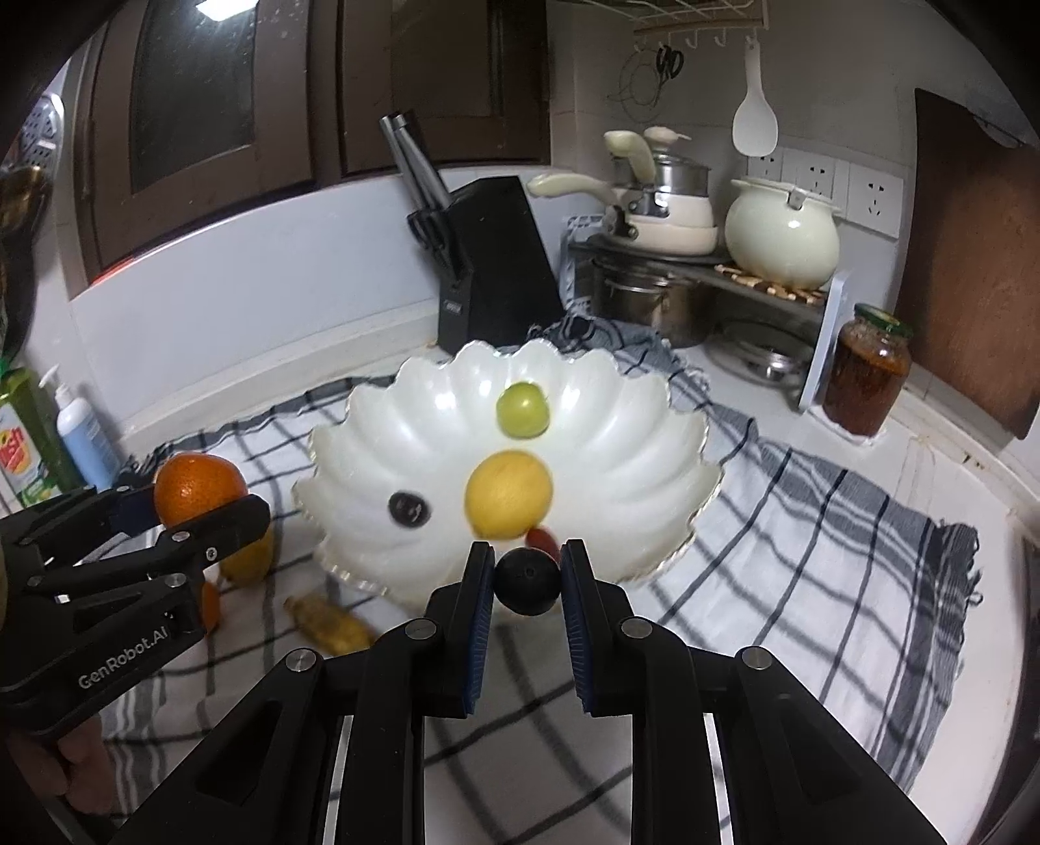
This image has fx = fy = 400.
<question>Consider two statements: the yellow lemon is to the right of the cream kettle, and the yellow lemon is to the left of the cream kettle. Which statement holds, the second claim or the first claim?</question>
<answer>the second claim</answer>
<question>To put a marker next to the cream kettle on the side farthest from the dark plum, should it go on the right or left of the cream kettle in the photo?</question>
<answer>right</answer>
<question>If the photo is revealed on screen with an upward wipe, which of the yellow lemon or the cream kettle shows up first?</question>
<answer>the yellow lemon</answer>
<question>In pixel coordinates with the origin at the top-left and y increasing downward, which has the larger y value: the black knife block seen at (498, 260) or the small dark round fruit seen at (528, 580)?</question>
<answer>the small dark round fruit</answer>
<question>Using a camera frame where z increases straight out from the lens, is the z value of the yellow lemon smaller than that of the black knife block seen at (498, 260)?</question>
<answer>yes</answer>
